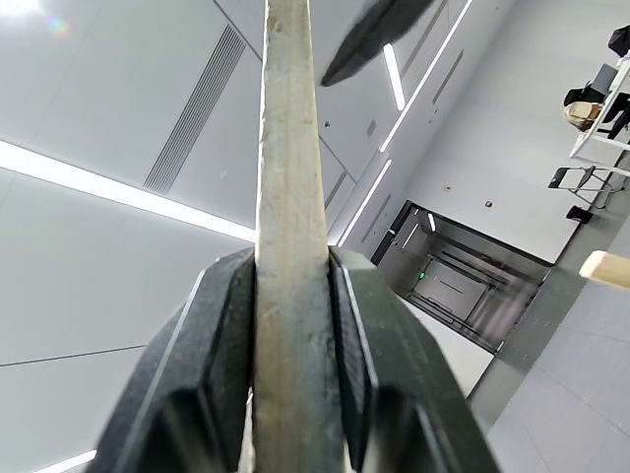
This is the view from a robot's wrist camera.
### Of the spot at pixel (x=286, y=58) and the spot at pixel (x=281, y=322), which lies nearer to the camera?
The spot at pixel (x=281, y=322) is nearer the lens.

### delta depth the spot at pixel (x=267, y=76) vs the spot at pixel (x=211, y=283), in m?
by 0.040 m

### Estimate the camera's range to the spot at pixel (x=305, y=21). Measure in m.
Maybe 0.115 m.

### From where this photo was taken, how far away is the spot at pixel (x=235, y=273), in m?
It's roughly 0.071 m from the lens.

### Depth to the spot at pixel (x=214, y=293), please. Measure in m.
0.066 m.

### How long would a straight line from the spot at pixel (x=235, y=273) to the spot at pixel (x=286, y=58) be, in m?
I'd say 0.085 m.

